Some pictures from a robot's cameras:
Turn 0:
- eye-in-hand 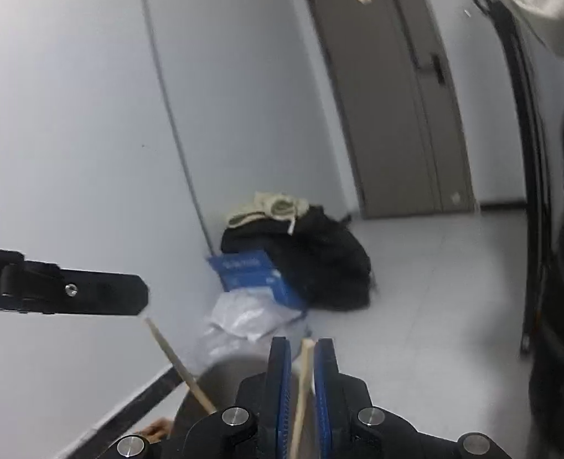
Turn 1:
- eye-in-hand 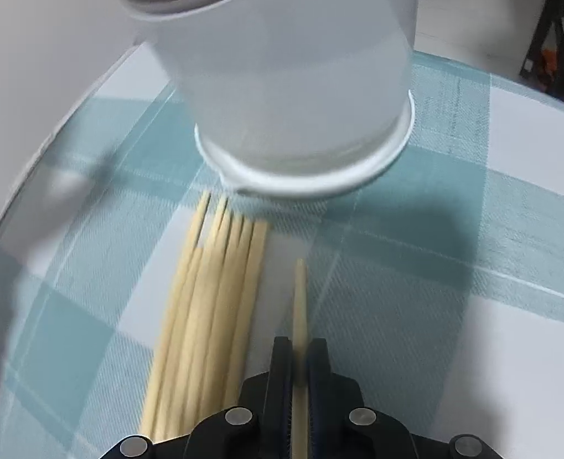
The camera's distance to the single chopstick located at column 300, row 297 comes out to 0.14 metres.
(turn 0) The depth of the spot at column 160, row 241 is 1.17 metres.
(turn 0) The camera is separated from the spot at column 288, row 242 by 1.24 metres.
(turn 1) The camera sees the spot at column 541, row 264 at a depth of 0.12 metres.
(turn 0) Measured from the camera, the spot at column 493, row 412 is 0.63 metres away.
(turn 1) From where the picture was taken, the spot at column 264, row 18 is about 0.08 metres away.
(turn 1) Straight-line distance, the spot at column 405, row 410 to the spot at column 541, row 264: 0.09 metres.
